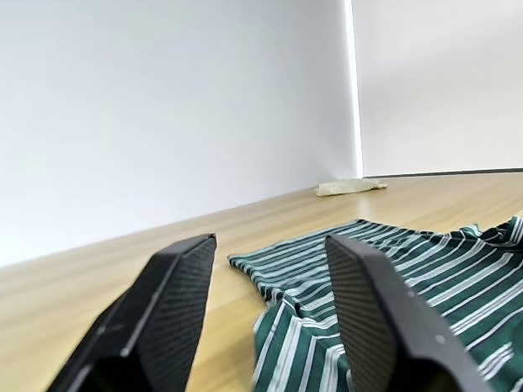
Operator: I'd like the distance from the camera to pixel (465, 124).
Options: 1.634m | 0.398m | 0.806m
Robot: 0.806m
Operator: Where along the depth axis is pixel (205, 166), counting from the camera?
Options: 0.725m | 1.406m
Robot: 0.725m
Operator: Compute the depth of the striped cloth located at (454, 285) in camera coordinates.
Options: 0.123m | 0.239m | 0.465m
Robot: 0.239m
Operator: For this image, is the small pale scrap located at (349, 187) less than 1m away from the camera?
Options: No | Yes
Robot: Yes
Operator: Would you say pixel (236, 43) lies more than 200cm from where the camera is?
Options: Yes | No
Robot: No
